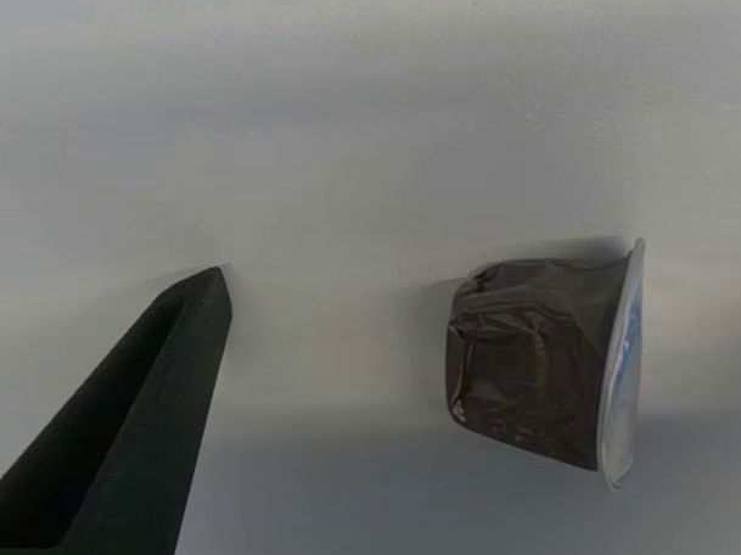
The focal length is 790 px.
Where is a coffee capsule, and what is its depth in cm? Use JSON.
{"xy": [548, 363], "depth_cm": 10.8}
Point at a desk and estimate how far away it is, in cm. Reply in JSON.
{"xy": [467, 35], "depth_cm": 11.2}
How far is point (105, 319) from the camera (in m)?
0.124
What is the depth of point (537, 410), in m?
0.111
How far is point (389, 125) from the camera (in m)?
0.115
